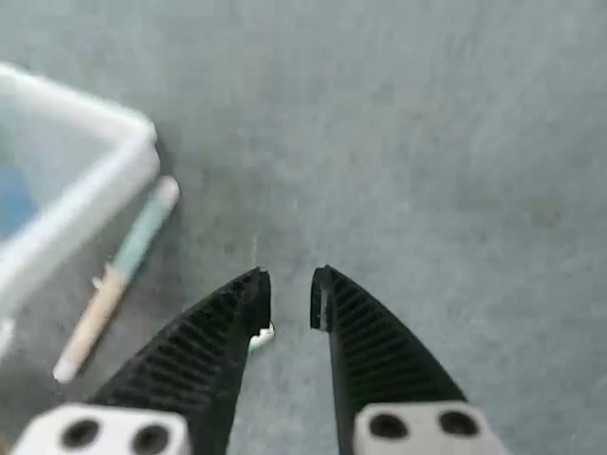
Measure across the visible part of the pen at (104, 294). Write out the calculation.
True size ≈ 14.6 cm
Edges: (56, 378), (171, 177)
Size in pixels = √((171 - 56)² + (378 - 177)²) = 232 px
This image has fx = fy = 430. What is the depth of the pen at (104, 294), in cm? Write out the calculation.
Distance = focal length × true size / size in pixels = 430 × 14.6 / 232 = 27.1 cm
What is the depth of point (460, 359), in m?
0.272
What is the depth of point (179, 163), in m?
0.262
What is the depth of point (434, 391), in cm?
8.5
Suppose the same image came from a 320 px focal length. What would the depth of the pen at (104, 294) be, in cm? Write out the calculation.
Distance = focal length × true size / size in pixels = 320 × 14.6 / 232 = 20.1 cm
